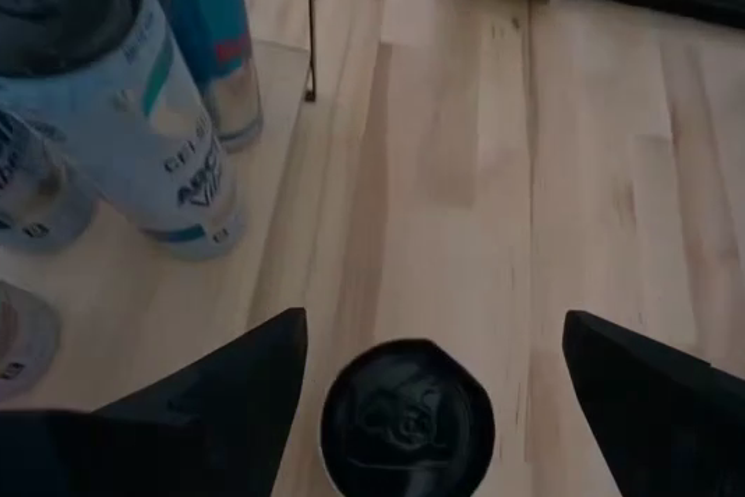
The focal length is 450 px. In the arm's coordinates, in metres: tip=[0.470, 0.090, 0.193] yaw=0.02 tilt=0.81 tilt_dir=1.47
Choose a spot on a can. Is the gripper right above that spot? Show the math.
Can: pixel (116, 109)
Where the gripper would land: (423, 368)
Offset right in the picture ~ -0.097 m
Offset up in the picture ~ 0.067 m
Picture right, in the arm's axes = (cos(yaw), sin(yaw)) = (cos(0.02), sin(0.02)) = (1.000, 0.020)
Picture up, in the arm's axes = (-sin(yaw), cos(yaw)) = (-0.020, 1.000)
Move = offset right * picture right + offset up * picture up = -0.097 * (1.000, 0.020) + 0.067 * (-0.020, 1.000) = (-0.098, 0.065) m
Goal = tip + move = (0.470, 0.090) + (-0.098, 0.065) = (0.372, 0.155) m
Length of the move = sqrt((-0.098)**2 + 0.065**2) = 0.118 m
Lined up (within 0.02 m)? 0.118 >= 0.02, so no
